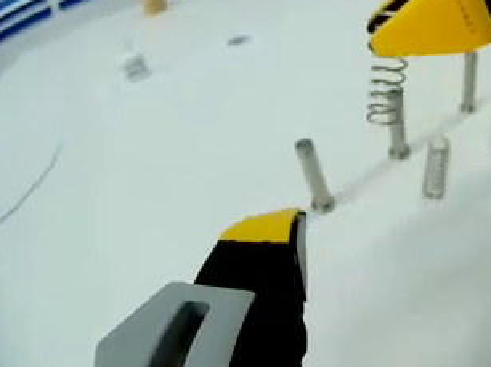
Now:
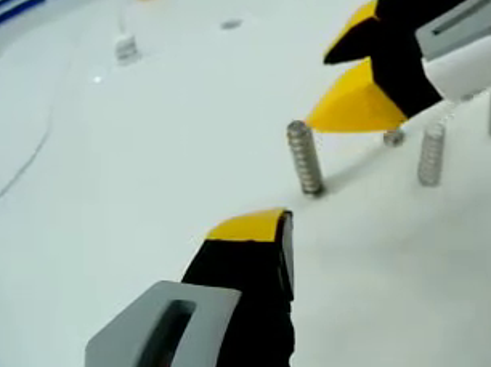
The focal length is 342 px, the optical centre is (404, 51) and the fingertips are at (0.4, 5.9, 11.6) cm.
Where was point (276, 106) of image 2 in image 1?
[286, 120]
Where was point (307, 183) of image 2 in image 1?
[315, 197]
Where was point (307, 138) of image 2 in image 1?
[314, 156]
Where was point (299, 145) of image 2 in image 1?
[307, 161]
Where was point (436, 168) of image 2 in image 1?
[441, 180]
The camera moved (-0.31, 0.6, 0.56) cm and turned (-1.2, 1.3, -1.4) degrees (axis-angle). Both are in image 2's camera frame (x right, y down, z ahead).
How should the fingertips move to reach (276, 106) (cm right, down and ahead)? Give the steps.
Same point in image 1: (286, 120)
Lens distortion: small
With the camera's turn undone = (286, 120) rotated by (1.2, -1.3, 1.4) degrees = (276, 110)
Disparity in y = 110 − 106 = 4 px, too small to triangulate
Depth ≈ 29.4 cm
Right of the camera ≈ -11.6 cm
Down from the camera ≈ 5.0 cm
Offset = (right, down, depth) − fingertips = (-11.6, 5.0, 29.4) − (0.4, 5.9, 11.6) = (-12.0, -0.9, 17.8) cm
Between the fingers? no
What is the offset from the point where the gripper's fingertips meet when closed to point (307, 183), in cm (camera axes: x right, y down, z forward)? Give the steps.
Same point in image 1: (315, 197)
Lens distortion: too large to triangulate
Depth ≈ 20.0 cm
Right of the camera ≈ -6.2 cm
Down from the camera ≈ 8.4 cm
Offset = (right, down, depth) − fingertips = (-6.2, 8.4, 20.0) − (0.4, 5.9, 11.6) = (-6.6, 2.5, 8.4) cm
Between the fingers? no
